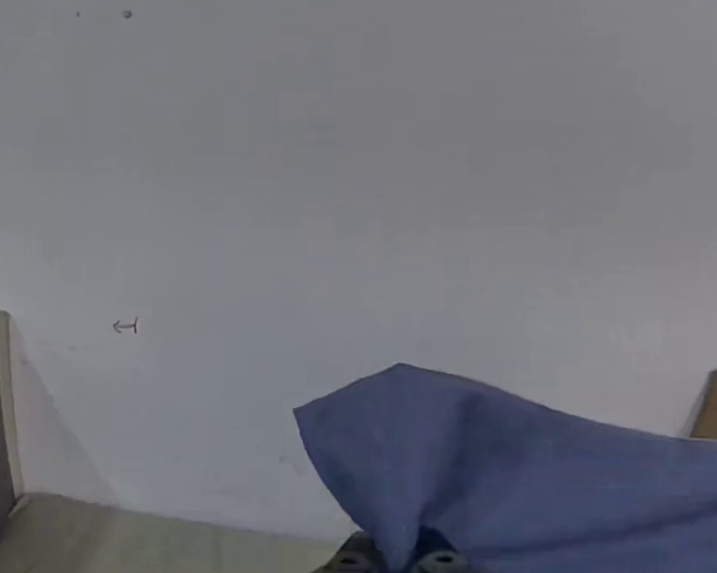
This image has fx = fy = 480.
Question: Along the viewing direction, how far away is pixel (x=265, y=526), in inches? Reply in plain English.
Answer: Seen from the camera, pixel (x=265, y=526) lies at a depth of 35.1in.

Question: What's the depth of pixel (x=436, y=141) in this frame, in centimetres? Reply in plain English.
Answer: From the viewpoint of this photo, pixel (x=436, y=141) is 79.0cm away.

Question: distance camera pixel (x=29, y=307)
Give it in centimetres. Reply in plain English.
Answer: From the viewpoint of this photo, pixel (x=29, y=307) is 77.8cm away.

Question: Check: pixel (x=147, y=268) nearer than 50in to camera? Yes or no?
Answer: Yes

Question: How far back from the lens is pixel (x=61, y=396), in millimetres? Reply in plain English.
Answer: From the viewpoint of this photo, pixel (x=61, y=396) is 812mm away.

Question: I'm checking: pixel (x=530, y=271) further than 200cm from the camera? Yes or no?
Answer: No

